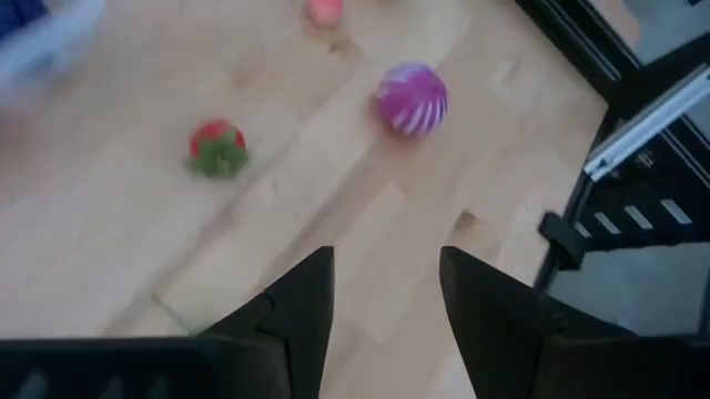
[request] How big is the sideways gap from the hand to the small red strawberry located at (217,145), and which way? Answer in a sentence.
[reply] Taken left-right from the claw, the small red strawberry located at (217,145) is located 9.0 cm left.
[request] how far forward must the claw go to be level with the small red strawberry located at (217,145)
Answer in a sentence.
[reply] The approach depth from the fingertips to the small red strawberry located at (217,145) is about 10.6 cm.
